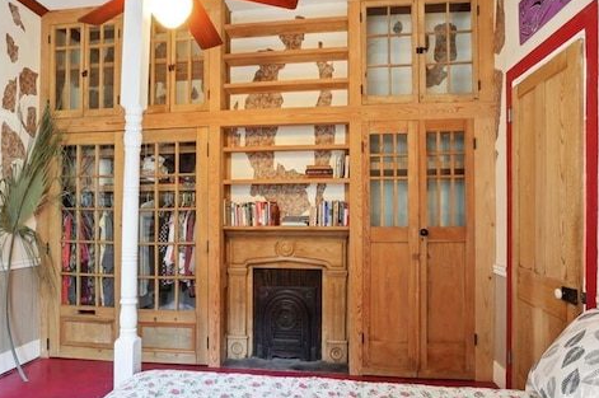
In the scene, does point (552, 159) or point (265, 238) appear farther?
point (265, 238)

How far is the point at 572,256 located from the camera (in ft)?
6.57

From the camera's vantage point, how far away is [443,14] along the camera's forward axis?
3244 mm

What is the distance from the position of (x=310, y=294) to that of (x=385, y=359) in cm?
77

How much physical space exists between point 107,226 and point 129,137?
1.73 meters

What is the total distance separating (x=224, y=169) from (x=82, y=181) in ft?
4.31

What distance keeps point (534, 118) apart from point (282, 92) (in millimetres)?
1950

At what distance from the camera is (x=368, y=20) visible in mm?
3300

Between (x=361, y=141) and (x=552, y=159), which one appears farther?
(x=361, y=141)

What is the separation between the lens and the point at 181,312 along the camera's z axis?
321 centimetres

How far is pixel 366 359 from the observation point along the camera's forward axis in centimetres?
302

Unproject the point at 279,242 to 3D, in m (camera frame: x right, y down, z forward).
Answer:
(-0.18, 0.37, 3.27)

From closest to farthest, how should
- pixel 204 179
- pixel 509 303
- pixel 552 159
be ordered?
1. pixel 552 159
2. pixel 509 303
3. pixel 204 179

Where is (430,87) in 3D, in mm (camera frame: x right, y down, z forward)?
(1065, -912, 3265)

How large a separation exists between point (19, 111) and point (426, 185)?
3426 millimetres

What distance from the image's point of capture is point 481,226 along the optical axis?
3.01m

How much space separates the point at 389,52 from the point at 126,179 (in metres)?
2.31

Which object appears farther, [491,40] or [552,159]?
[491,40]

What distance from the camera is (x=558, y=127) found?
2.15 meters

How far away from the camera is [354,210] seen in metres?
3.06

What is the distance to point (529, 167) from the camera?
2.45 meters

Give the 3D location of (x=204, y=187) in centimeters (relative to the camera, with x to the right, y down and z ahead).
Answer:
(-81, -9, 320)

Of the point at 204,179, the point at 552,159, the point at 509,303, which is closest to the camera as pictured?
the point at 552,159
